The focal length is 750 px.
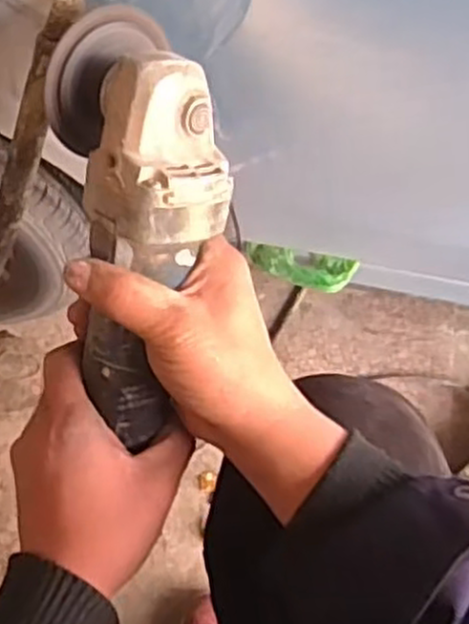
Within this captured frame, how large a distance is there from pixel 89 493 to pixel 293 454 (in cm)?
11.5

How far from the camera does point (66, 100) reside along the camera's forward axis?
0.40 meters

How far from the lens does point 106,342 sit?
42.3cm

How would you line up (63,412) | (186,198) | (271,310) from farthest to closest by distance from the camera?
(271,310)
(63,412)
(186,198)

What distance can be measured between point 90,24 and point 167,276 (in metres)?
0.15

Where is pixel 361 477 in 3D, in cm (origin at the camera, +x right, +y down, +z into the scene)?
(6.3, 8.3, 40.7)

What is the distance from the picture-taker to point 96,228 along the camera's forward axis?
15.66 inches

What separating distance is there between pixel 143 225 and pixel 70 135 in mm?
78

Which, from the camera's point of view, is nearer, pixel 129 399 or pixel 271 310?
pixel 129 399

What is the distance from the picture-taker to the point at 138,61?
373mm

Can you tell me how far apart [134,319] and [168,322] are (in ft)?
0.06

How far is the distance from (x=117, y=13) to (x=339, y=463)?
272 mm

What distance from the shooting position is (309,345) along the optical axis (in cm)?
100.0

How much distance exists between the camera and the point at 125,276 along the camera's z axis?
15.38 inches

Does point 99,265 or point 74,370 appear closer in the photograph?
point 99,265

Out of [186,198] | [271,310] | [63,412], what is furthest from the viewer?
[271,310]

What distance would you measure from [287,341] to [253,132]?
491 mm

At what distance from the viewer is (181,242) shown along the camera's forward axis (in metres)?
0.39

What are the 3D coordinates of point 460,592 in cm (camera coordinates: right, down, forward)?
(10.2, 12.7, 37.9)

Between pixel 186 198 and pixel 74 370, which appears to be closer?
pixel 186 198

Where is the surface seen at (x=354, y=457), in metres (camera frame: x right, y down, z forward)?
(0.060, 0.074, 0.410)

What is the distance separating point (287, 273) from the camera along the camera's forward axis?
71.3cm

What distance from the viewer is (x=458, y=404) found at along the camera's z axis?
0.97 meters
